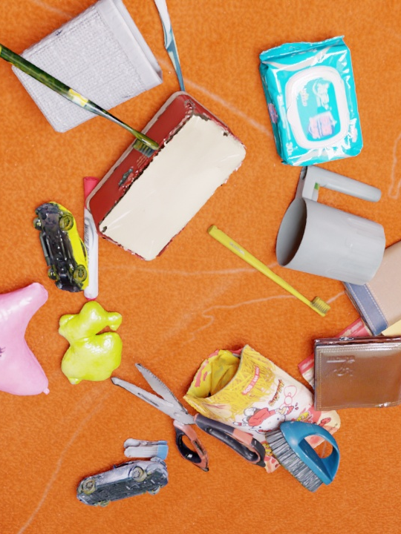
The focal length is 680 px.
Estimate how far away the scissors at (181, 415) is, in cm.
85.5
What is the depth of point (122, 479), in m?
0.872
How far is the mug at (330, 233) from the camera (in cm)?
79.3
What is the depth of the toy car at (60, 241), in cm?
75.1
